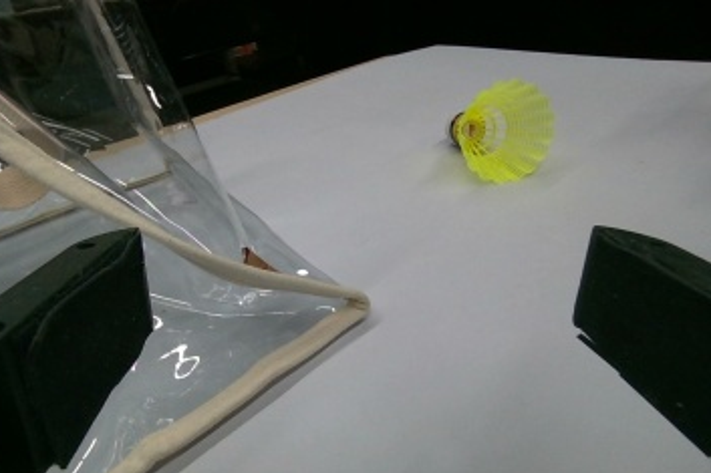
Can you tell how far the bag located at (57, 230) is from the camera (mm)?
approximately 287mm

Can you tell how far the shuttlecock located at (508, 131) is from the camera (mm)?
approximately 295mm

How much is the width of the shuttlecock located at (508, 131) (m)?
approximately 0.065m

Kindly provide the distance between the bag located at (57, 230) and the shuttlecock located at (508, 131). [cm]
approximately 30.8cm

